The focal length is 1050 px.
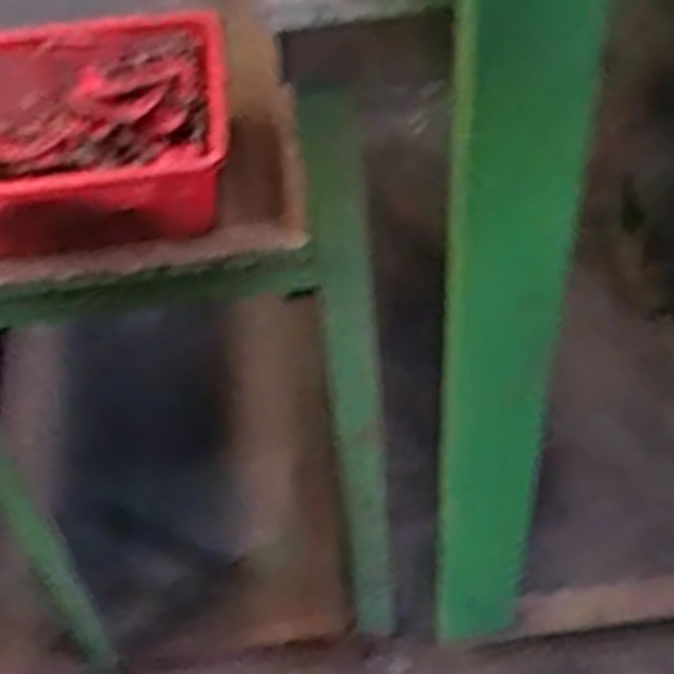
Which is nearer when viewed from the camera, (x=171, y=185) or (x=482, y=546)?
(x=171, y=185)

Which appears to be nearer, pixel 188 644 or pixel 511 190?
pixel 511 190

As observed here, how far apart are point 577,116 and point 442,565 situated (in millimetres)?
544

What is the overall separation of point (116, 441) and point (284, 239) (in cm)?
106.3

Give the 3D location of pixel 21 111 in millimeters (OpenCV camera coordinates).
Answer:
(-330, -235, 1112)

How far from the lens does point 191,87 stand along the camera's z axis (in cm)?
99.6

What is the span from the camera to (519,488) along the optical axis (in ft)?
3.258

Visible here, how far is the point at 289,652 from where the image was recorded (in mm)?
1622

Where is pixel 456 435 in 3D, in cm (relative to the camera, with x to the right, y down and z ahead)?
(10.3, 8.6, 90.8)

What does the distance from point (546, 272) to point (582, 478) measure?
1.036m

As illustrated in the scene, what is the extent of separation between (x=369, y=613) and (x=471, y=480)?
0.736 meters

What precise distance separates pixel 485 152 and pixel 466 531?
45.2 centimetres

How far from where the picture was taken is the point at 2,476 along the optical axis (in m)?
1.186

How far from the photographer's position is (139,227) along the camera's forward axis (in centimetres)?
94.3

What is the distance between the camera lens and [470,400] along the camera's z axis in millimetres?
890

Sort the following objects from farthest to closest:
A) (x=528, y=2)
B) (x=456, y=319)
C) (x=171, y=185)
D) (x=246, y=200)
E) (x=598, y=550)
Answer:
(x=598, y=550), (x=246, y=200), (x=171, y=185), (x=456, y=319), (x=528, y=2)

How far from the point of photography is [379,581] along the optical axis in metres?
1.611

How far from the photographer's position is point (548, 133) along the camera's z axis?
0.694 metres

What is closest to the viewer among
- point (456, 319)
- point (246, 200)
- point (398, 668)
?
point (456, 319)

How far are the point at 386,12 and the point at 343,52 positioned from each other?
0.154ft

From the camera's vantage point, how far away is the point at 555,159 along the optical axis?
0.717 metres

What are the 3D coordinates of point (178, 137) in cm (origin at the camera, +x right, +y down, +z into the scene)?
(-15.4, -19.4, 103.2)

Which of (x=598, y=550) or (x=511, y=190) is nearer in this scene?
(x=511, y=190)
